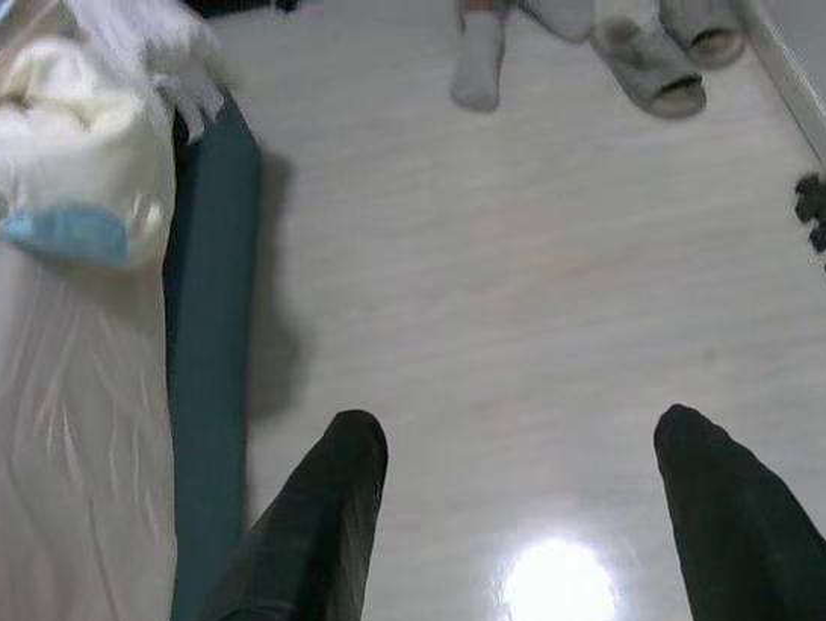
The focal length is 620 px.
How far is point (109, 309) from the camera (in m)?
0.550
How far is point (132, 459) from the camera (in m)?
0.526
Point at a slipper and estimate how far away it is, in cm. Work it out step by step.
Location: (652, 68)
Edges: (622, 89), (675, 47)
Apparent span = sqrt((675 - 622)^2 + (89 - 47)^2) = 68 px
Actual span ≈ 10.8 cm
Distance = focal length * actual span / apparent span = 620 * 10.8 / 68 = 98.5 cm
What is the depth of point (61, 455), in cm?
45.8
